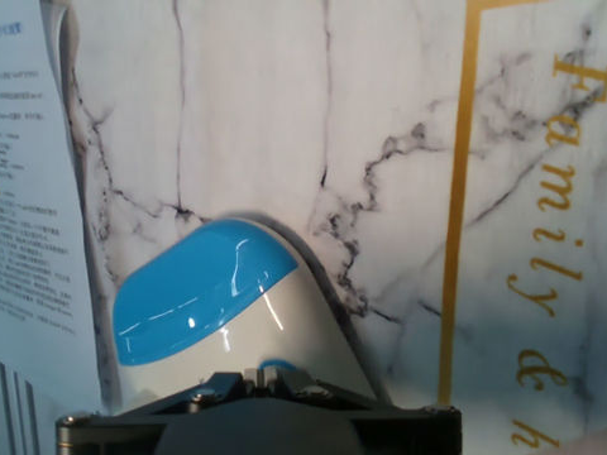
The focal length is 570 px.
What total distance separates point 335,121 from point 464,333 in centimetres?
10.4

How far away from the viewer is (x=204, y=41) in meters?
0.278

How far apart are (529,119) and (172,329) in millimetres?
198

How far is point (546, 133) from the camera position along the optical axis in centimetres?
20.6

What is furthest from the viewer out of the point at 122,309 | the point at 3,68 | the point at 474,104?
the point at 3,68

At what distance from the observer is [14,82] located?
37.0 cm

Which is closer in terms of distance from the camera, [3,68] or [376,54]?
[376,54]

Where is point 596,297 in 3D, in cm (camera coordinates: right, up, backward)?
(10.4, -2.5, -21.1)

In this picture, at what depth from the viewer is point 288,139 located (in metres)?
0.266

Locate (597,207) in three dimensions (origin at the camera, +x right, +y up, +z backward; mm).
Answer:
(101, 7, -203)

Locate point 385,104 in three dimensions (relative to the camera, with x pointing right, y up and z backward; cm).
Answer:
(3.3, 5.0, -23.6)

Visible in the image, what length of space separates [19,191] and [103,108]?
0.388ft

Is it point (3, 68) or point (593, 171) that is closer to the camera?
point (593, 171)

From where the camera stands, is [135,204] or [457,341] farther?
[135,204]

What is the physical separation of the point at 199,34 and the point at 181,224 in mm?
103

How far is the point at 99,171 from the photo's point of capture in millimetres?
348

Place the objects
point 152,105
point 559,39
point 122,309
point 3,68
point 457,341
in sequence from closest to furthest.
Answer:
point 559,39
point 457,341
point 152,105
point 122,309
point 3,68

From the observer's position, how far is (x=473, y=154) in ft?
0.726

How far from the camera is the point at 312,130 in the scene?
0.258 metres

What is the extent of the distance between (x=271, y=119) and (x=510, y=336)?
0.139 meters

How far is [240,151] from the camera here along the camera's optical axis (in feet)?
0.928

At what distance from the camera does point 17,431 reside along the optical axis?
51.2 centimetres

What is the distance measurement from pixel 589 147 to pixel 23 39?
1.069ft
